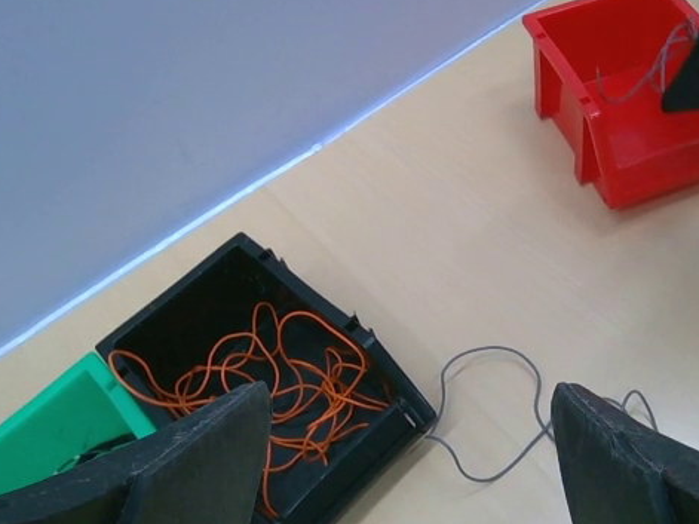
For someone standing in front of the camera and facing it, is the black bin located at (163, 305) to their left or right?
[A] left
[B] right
B

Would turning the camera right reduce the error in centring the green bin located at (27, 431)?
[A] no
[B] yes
A

